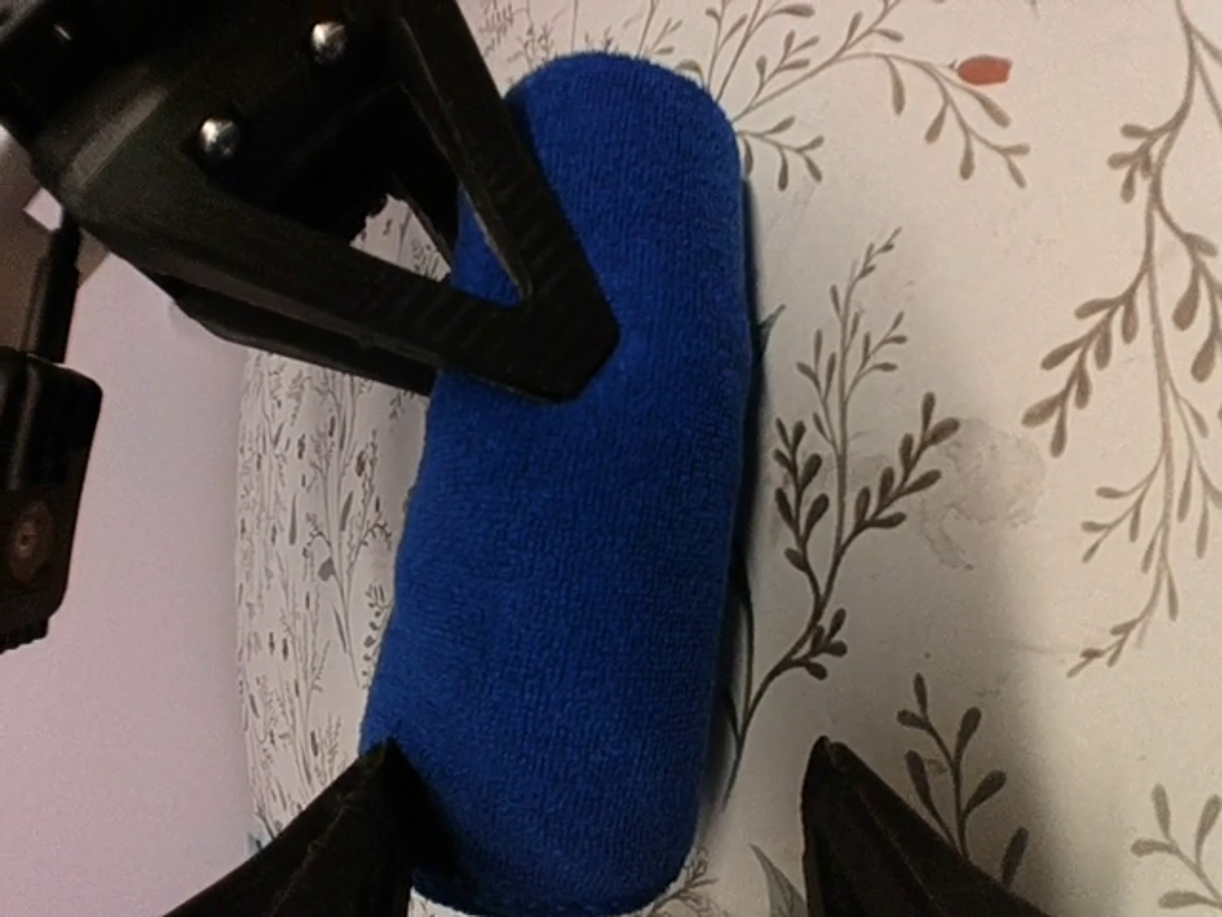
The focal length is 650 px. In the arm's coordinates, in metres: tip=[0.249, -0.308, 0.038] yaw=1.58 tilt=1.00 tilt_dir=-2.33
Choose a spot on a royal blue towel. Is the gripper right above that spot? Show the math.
Royal blue towel: pixel (545, 677)
Where the gripper would land: (607, 778)
Gap right in the picture ≈ 0.001 m
Gap up in the picture ≈ 0.018 m
Picture right, in the arm's axes = (cos(yaw), sin(yaw)) = (cos(1.58), sin(1.58)) = (-0.009, 1.000)
Picture up, in the arm's axes = (-sin(yaw), cos(yaw)) = (-1.000, -0.009)
Move = gap right × picture right + gap up × picture up = 0.001 × (-0.009, 1.000) + 0.018 × (-1.000, -0.009) = (-0.018, 0.001) m
Target = tip + move = (0.249, -0.308) + (-0.018, 0.001) = (0.231, -0.307) m
Distance to move = √((-0.018)² + 0.001²) = 0.018 m
Lined up (within 0.02 m)? 0.018 < 0.02, so yes
